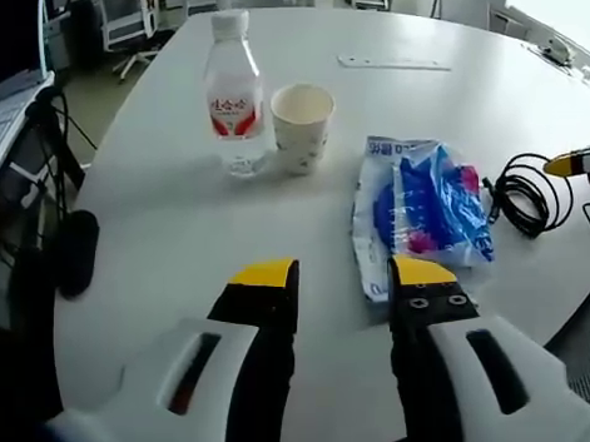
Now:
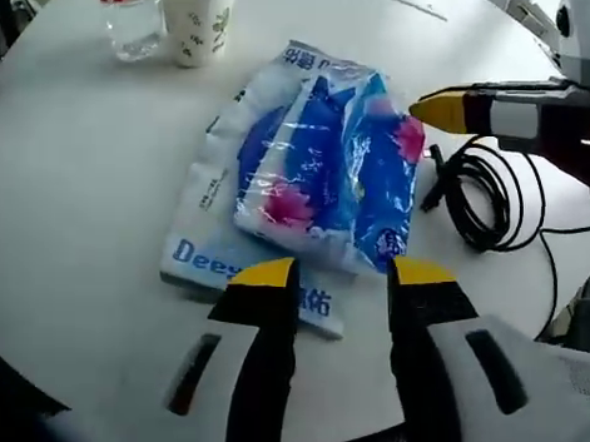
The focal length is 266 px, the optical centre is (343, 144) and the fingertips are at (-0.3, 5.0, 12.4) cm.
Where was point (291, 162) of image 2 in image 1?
[412, 217]
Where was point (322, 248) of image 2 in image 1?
[452, 255]
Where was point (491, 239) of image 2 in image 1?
[540, 225]
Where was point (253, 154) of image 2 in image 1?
[387, 220]
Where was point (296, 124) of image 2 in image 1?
[403, 194]
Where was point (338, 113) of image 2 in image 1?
[426, 178]
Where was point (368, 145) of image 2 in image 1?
[452, 192]
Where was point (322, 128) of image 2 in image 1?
[420, 191]
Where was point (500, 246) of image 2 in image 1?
[548, 226]
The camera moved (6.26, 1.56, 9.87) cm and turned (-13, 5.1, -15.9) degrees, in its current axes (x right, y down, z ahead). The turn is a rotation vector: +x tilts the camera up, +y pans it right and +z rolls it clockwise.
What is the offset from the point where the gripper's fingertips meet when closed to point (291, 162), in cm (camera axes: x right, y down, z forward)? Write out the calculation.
In image 1: (412, 217)
Lens distortion: small
With the camera's turn undone = (412, 217) rotated by (13, -5.1, 15.9) degrees = (372, 167)
Parallax in x = 372 − 291 = 81 px
Pixels from centre = 372 − 343 = 29 px
Depth = (focal length × move right − pixels from centre × move ahead) / parallax = (266 × 6.26 − 29 × 9.87) / 81 = (1665.16 − 286.23) / 81 = 1378.93 / 81 = 17.0 cm
Right of the camera = (x − centre x) × depth / focal length = (291 − 343) × 17.0 / 266 = -3.3 cm
Down from the camera = (y − centre y) × depth / focal length = (162 − 144) × 17.0 / 266 = 1.2 cm
From the fingertips = (right, down, depth) − fingertips = (-3.3, 1.2, 17.0) − (-0.3, 5.0, 12.4) = (-3.0, -3.8, 4.6) cm
If I closed now, would that point be between the fingertips? no
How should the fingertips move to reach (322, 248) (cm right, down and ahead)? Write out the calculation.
In image 1: (452, 255)
Lens distortion: too large to triangulate
Estimated depth ≈ 12.7 cm
Right of the camera ≈ -1.1 cm
Down from the camera ≈ 5.3 cm
From the fingertips = (right, down, depth) − fingertips = (-1.1, 5.3, 12.7) − (-0.3, 5.0, 12.4) = (-0.8, 0.3, 0.3) cm
If I closed now, would that point be between the fingertips? yes
